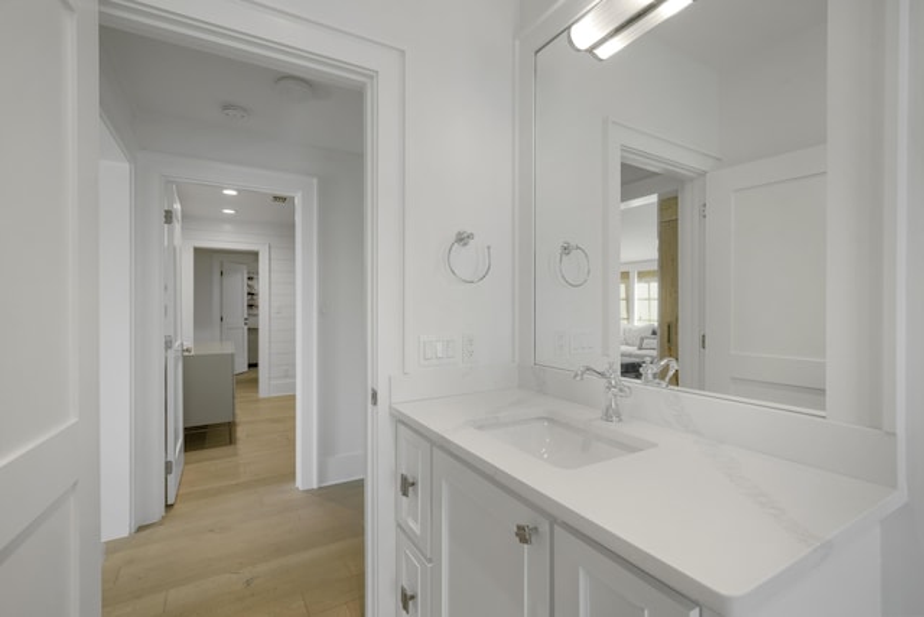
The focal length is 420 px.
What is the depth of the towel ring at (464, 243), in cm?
157.5
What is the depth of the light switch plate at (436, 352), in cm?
153.2
